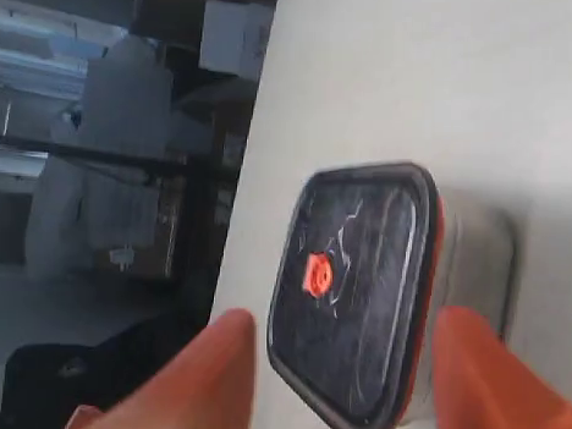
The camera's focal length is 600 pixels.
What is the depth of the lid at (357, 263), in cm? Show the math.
Physical size ≈ 16.1 cm
Opposite edges: (326, 423), (377, 166)
Apparent size = √((377 - 326)² + (423 - 166)²) = 262 px
Distance = focal length × physical size / apparent size = 600 × 16.1 / 262 = 36.9 cm
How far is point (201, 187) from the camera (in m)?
2.26
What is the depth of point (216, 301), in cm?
103.0
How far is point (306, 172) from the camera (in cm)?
73.4
